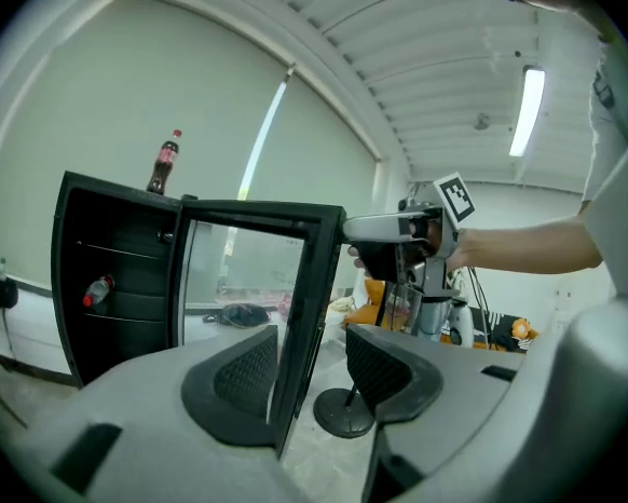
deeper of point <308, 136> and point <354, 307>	Point <354, 307>.
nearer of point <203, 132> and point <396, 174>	Point <203, 132>.
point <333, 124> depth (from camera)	1.48 m.
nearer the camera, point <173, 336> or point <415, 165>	Point <173, 336>.
